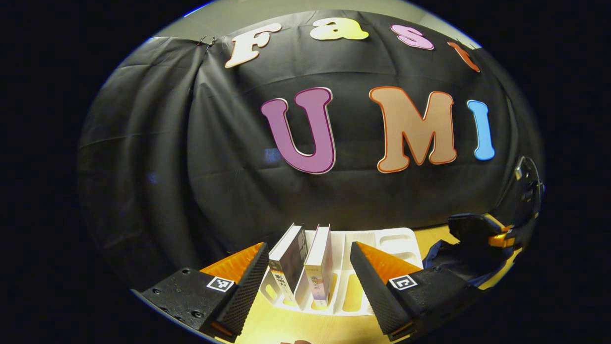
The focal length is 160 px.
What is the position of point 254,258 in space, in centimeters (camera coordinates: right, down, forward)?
(-4.1, 7.8, 10.4)

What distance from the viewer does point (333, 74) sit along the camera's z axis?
43.6 centimetres

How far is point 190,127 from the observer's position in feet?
1.830

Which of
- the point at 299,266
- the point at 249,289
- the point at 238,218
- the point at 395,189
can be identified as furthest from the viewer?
the point at 238,218

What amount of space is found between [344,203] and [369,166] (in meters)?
0.173

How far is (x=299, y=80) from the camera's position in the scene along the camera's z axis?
481mm

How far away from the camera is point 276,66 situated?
0.498 metres

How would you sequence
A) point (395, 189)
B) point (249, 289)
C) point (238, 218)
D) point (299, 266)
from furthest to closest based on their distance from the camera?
point (238, 218), point (395, 189), point (299, 266), point (249, 289)

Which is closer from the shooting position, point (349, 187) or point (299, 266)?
point (299, 266)

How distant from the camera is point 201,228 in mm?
543

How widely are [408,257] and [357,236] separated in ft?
0.486

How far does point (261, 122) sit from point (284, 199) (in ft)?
1.182

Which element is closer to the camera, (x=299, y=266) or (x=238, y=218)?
(x=299, y=266)

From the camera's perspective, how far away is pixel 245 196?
0.645 metres

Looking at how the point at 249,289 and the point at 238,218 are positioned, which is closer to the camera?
the point at 249,289

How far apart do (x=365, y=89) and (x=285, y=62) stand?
1.113 ft

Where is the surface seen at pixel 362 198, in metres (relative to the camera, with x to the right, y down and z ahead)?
(0.192, 0.102, 0.505)

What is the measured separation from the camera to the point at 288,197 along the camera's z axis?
627 mm

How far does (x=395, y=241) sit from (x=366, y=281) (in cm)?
29.9

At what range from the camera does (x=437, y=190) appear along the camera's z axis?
0.421m

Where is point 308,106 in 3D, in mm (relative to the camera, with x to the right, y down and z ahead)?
(8, -204, 405)

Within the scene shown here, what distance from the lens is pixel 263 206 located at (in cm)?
65.9

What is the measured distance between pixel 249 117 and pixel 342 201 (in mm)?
519
